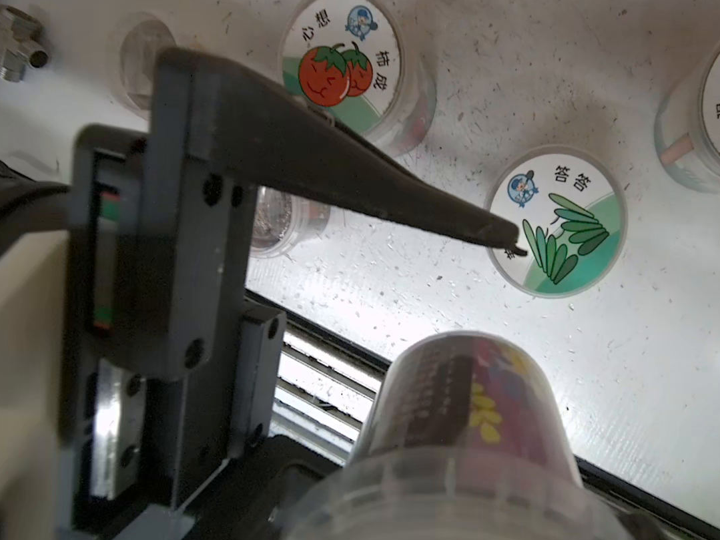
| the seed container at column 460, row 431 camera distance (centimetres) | 7.9 |
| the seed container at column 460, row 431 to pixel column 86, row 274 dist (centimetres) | 9.7 |
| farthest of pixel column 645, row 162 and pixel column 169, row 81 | pixel column 645, row 162 |
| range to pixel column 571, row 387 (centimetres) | 32.8 |
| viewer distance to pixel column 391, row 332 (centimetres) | 37.7 |
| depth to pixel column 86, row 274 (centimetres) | 12.2 |
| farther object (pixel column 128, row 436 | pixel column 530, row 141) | pixel column 530, row 141 |
